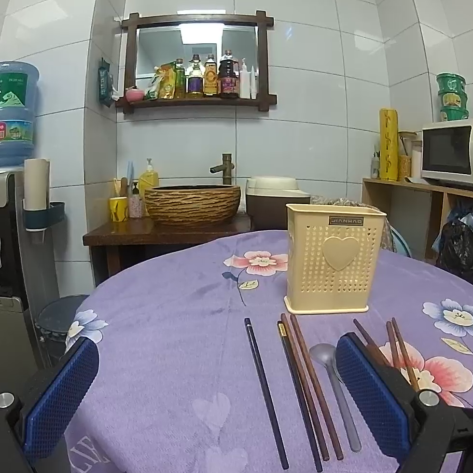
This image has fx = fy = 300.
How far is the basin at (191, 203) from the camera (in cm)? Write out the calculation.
Real size ≈ 14.6 cm
Edges: (191, 185), (192, 227)
Apparent size = sqrt((192 - 191)^2 + (227 - 185)^2) = 42 px
Depth = focal length * real size / apparent size = 300 * 14.6 / 42 = 104.3 cm
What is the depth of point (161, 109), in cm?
129.9
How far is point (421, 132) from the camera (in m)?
1.03
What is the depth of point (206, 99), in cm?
120.9
